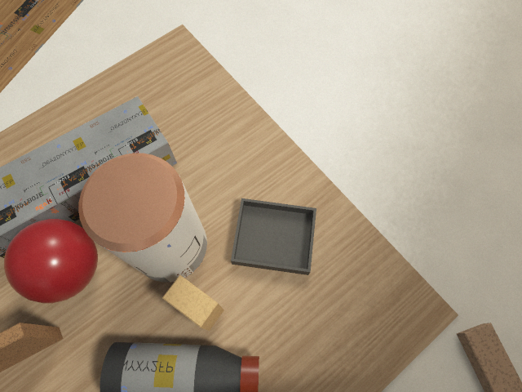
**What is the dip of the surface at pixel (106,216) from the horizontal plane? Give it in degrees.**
Approx. 0°.

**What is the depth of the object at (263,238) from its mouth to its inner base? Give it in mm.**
Approx. 12 mm.

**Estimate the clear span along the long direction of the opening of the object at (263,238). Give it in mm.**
Approx. 64 mm.

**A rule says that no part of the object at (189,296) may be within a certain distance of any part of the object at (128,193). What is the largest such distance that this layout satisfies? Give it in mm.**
Approx. 8 mm.

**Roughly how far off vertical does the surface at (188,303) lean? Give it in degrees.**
Approx. 90°.

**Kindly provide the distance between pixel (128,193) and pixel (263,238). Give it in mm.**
Approx. 147 mm.

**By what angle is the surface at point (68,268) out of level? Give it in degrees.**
Approx. 51°.

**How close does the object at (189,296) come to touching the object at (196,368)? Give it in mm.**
Approx. 11 mm.

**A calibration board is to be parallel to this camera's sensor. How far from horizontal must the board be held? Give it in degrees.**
Approx. 21°.

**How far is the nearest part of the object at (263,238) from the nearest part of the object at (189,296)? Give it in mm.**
Approx. 35 mm.

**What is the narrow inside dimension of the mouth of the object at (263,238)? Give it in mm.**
Approx. 53 mm.

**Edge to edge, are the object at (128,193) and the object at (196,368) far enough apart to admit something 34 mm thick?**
Yes.

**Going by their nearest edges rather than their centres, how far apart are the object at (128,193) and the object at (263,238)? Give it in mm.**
Approx. 24 mm.

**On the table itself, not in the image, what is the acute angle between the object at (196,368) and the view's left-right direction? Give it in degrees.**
Approx. 2°.

